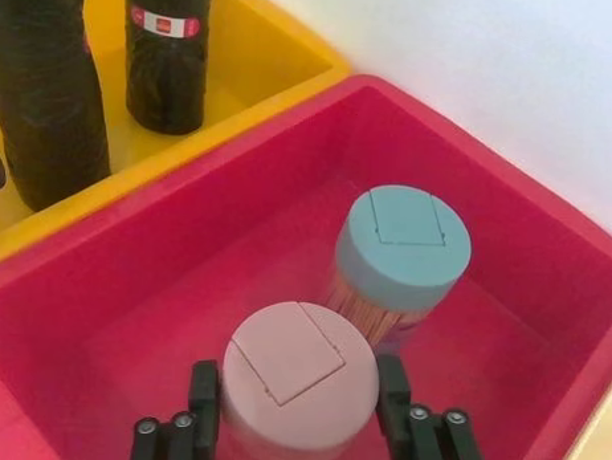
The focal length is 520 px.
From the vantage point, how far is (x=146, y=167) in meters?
0.211

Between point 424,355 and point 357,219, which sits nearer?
point 357,219

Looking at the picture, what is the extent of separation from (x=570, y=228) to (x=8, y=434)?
9.17 inches

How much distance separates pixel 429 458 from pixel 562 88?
0.571ft

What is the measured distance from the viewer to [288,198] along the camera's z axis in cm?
28.9

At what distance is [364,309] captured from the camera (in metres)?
0.204

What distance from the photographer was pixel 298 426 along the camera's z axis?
0.136 m

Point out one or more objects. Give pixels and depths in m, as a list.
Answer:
- garbage bag (35, 78): 0.203 m
- blue-lidded jar (399, 259): 0.191 m
- pink-lidded jar (293, 382): 0.141 m

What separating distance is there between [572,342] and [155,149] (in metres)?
0.243

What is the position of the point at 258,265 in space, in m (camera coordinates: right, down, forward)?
(-0.025, 0.019, 0.270)

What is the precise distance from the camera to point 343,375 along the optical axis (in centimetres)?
14.4

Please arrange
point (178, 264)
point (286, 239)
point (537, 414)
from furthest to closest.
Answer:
point (286, 239), point (178, 264), point (537, 414)

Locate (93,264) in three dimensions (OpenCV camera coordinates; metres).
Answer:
(-0.083, 0.013, 0.197)

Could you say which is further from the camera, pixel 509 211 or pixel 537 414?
pixel 509 211

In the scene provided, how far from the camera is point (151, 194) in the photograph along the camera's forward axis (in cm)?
20.4

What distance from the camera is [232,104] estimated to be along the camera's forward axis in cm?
33.8

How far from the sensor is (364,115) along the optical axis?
0.933ft

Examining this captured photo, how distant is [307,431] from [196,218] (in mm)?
123
